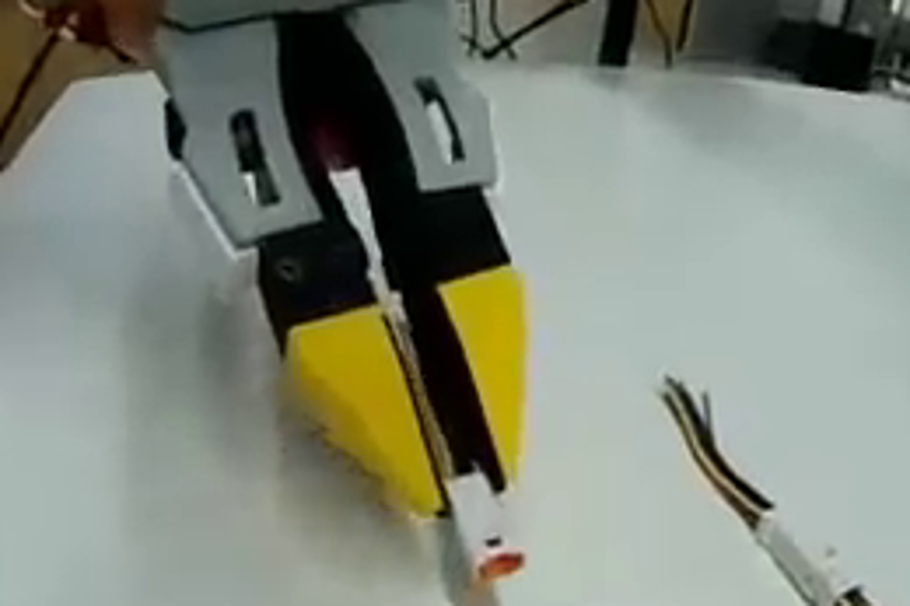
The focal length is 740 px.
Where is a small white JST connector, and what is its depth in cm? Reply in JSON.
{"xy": [491, 558], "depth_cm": 15.7}
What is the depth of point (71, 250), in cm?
27.5
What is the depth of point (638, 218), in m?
0.37
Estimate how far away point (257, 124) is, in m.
0.16
